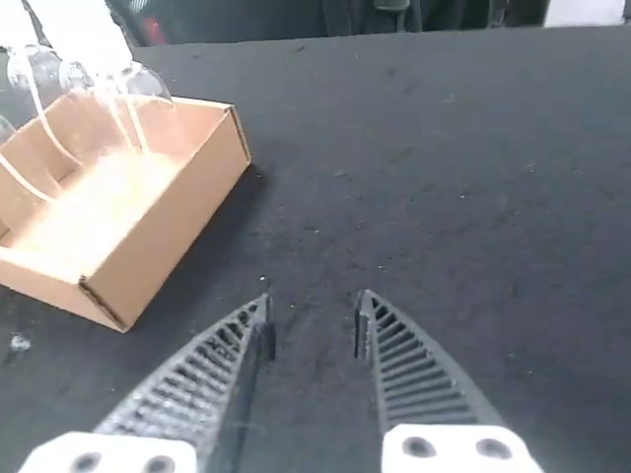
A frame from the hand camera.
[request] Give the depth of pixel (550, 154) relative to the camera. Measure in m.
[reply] 0.262
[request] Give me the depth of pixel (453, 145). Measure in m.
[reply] 0.281
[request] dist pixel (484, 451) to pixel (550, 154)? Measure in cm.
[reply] 23.3
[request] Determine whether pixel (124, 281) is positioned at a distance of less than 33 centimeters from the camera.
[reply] yes
